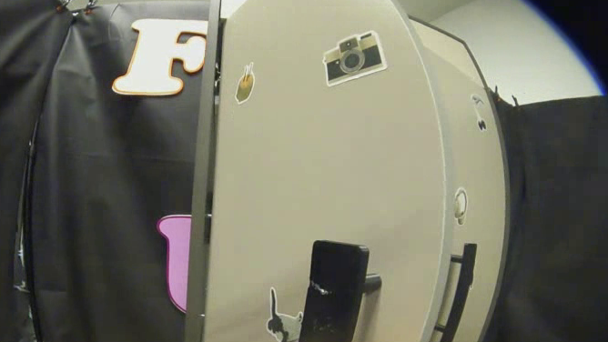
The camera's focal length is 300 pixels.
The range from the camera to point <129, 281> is 52 cm.
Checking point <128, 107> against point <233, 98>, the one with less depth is point <233, 98>.
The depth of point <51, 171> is 48 cm.
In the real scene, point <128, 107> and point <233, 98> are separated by 44 cm, point to point.
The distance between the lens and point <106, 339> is 46 cm.
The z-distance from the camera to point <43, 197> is 46 cm.
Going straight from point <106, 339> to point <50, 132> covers 61 cm.
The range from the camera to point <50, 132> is 49 cm.
